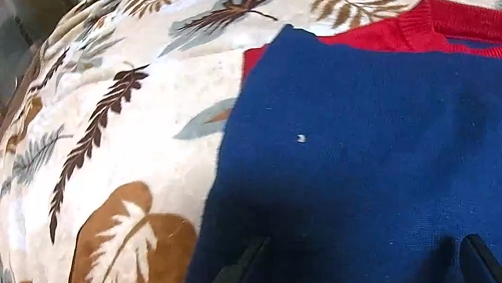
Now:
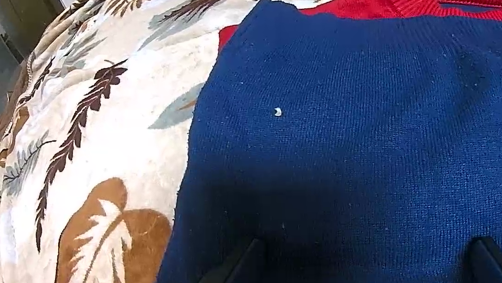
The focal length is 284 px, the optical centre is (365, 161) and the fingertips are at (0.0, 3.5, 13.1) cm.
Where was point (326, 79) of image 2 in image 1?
[343, 108]
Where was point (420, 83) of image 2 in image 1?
[425, 116]
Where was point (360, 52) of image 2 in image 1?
[374, 85]
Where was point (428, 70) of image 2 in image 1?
[433, 105]
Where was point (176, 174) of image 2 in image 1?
[201, 184]
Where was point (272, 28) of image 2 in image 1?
[294, 57]
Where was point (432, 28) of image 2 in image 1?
[439, 66]
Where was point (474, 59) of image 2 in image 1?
[474, 98]
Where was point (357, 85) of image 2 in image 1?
[370, 115]
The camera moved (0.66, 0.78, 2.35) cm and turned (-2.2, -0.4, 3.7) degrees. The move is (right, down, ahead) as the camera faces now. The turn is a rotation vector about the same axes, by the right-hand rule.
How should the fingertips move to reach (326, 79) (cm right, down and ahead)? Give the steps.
In image 1: (343, 108)
Lens distortion: too large to triangulate
Depth by eye ≈ 14.1 cm
Right of the camera = (x − centre x) × depth / focal length = (326 − 365) × 14.1 / 284 = -1.9 cm
Down from the camera = (y − centre y) × depth / focal length = (79 − 161) × 14.1 / 284 = -4.1 cm
From the fingertips = (right, down, depth) − fingertips = (-1.9, -4.1, 14.1) − (0.0, 3.5, 13.1) = (-1.9, -7.6, 1.0) cm
Between the fingers? no
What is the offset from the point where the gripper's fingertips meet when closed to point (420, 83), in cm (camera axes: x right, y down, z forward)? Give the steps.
In image 1: (425, 116)
Lens distortion: too large to triangulate
Depth by eye ≈ 13.8 cm
Right of the camera ≈ 2.8 cm
Down from the camera ≈ -4.0 cm
From the fingertips = (right, down, depth) − fingertips = (2.8, -4.0, 13.8) − (0.0, 3.5, 13.1) = (2.8, -7.5, 0.7) cm
Between the fingers? no
